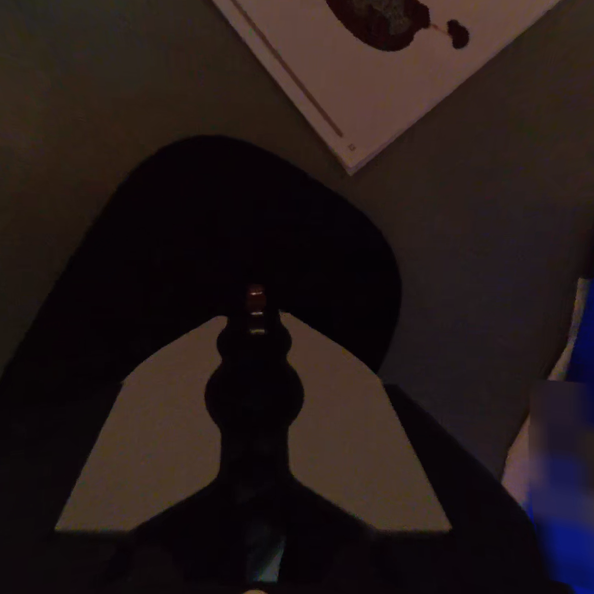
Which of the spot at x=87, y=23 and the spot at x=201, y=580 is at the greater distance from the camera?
The spot at x=87, y=23
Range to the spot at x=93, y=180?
Approximately 16.0 cm
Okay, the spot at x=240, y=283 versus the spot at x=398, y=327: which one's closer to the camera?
The spot at x=240, y=283
